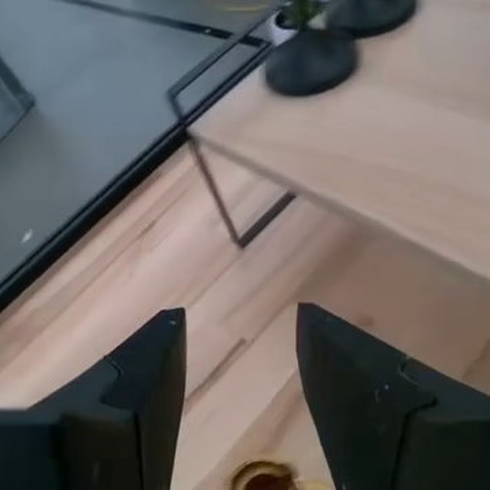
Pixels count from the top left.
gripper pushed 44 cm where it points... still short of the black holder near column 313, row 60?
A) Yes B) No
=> B
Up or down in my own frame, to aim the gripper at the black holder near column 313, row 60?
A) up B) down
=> A
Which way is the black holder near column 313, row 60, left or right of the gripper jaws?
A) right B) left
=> A
